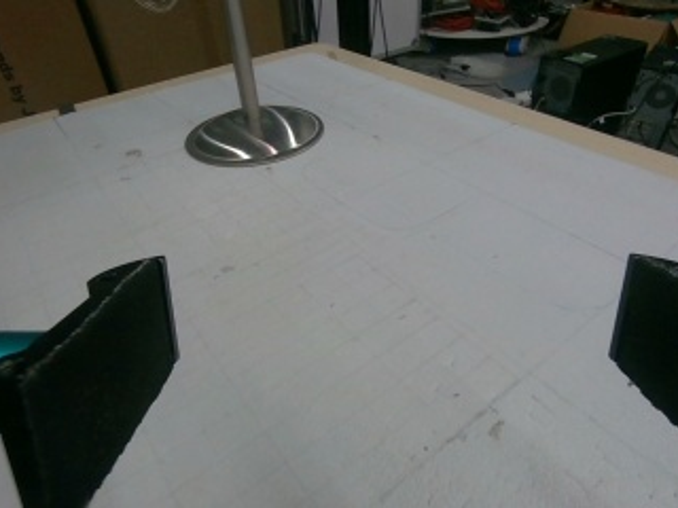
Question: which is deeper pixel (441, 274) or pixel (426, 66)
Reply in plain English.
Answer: When pixel (441, 274) and pixel (426, 66) are compared by camera distance, the farther is pixel (426, 66).

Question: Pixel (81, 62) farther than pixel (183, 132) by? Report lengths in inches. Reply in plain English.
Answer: Relative to pixel (183, 132), pixel (81, 62) is further back by 59.0 inches.

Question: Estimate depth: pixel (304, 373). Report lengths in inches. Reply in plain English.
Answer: The camera's distance to pixel (304, 373) comes out to 9.8 inches.

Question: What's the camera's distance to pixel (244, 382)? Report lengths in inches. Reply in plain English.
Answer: In camera coordinates, pixel (244, 382) has a depth of 9.7 inches.

